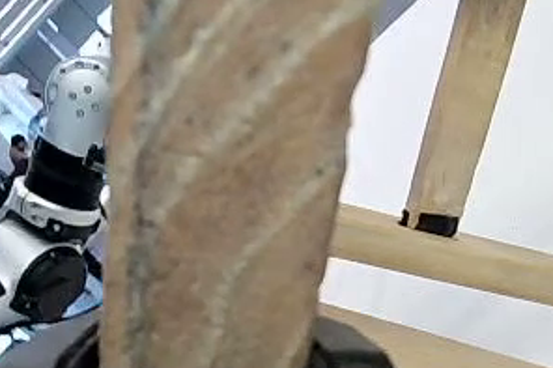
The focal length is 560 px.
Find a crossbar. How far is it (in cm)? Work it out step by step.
Location: (477, 258)
Edge pixels: (476, 288), (487, 239)
Size in the image = sqrt((487 - 476)^2 + (288 - 239)^2) = 50 px
Actual size: about 2.1 cm
Depth = focal length * actual size / size in the image = 560 * 2.1 / 50 = 23.5 cm
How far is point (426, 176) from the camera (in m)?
0.217
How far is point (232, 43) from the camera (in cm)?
6.6
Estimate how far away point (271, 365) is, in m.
0.074
